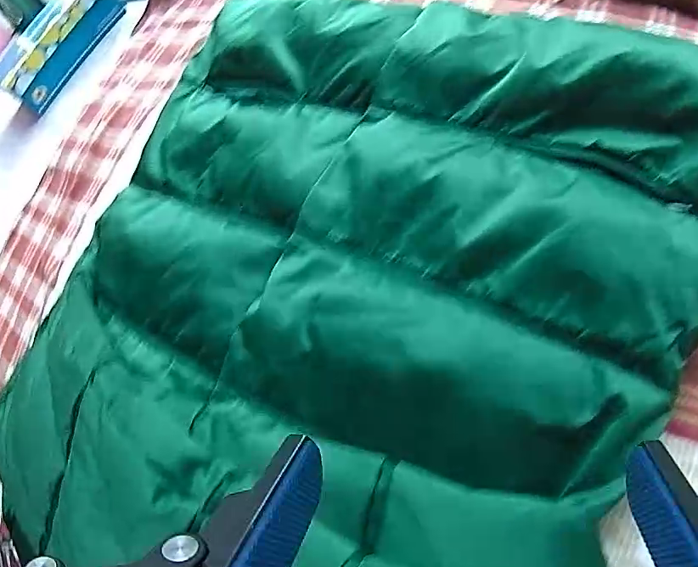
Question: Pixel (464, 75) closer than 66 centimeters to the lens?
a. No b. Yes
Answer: b

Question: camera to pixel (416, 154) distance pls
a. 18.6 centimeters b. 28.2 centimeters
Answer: b

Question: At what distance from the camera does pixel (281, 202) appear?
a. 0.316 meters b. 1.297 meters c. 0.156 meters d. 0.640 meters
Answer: a

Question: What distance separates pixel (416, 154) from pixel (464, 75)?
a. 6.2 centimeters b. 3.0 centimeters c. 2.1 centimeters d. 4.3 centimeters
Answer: a

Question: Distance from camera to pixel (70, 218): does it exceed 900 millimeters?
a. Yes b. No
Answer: b

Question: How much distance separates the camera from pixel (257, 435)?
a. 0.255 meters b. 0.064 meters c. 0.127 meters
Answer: a

